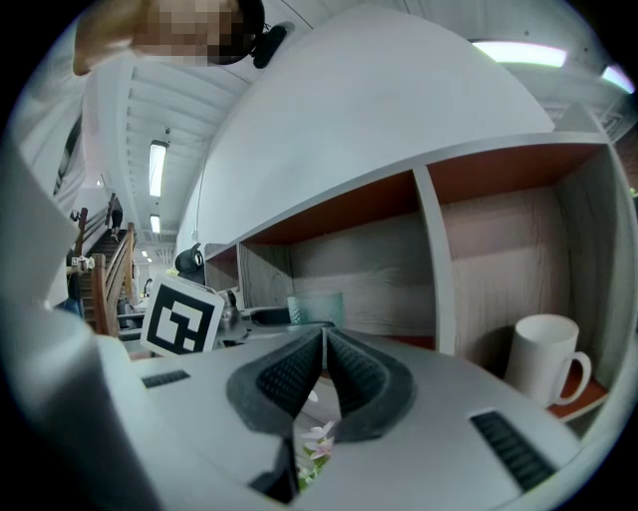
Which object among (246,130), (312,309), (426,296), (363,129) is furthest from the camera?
(246,130)

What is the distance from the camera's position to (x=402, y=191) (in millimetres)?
144

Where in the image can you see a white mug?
(543, 360)

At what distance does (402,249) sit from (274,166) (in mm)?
453

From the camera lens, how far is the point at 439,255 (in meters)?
0.096

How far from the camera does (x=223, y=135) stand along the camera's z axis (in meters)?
0.936

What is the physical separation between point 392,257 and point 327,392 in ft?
1.133

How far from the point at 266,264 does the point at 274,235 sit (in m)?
0.085

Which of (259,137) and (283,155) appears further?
(259,137)

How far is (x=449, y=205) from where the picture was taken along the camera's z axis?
18.6 cm

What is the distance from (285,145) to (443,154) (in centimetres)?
47.3

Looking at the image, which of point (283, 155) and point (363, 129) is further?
point (283, 155)

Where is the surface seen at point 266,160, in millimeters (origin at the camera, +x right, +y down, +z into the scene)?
(-198, -340, 473)

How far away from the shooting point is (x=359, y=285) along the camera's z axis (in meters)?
0.273

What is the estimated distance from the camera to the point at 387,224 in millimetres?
244

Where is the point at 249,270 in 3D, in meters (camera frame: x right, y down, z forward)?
(-0.144, 0.033, 0.282)

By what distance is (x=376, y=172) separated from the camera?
0.124m

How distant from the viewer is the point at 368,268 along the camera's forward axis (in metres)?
0.264
